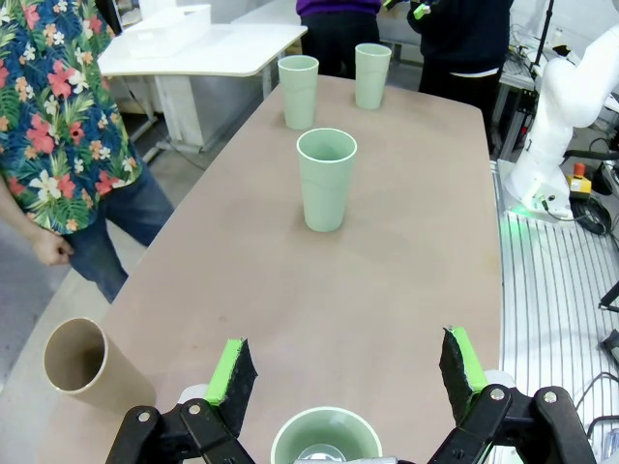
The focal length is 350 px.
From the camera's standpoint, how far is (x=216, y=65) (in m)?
1.11

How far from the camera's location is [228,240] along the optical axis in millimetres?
587

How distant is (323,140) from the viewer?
0.53 meters

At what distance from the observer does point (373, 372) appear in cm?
44.1

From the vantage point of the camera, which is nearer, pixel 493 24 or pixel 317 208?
pixel 317 208

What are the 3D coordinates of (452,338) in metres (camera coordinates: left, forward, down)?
(-0.052, 0.118, 0.037)

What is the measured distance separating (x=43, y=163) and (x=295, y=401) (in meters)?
0.65

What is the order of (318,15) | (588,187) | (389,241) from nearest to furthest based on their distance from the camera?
(389,241) → (588,187) → (318,15)

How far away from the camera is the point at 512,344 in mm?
598

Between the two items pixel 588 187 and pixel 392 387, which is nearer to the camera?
pixel 392 387

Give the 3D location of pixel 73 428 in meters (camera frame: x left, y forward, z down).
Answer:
(0.334, 0.362, 0.268)

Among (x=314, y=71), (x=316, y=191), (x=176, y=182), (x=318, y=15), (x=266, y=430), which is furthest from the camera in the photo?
(x=176, y=182)

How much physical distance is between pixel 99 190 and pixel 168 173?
1.47m

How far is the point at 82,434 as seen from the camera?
0.36 meters

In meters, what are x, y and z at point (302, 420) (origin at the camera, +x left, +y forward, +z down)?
(0.007, 0.263, 0.149)

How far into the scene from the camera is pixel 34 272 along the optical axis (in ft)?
5.26

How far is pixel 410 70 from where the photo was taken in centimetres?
324.6

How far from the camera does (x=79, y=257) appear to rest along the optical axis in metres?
0.78

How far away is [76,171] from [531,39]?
9.591 ft

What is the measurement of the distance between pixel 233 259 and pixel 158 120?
7.879 feet

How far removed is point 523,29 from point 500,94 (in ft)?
3.29

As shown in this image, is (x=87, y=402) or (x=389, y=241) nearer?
(x=87, y=402)

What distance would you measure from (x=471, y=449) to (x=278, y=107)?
3.010ft
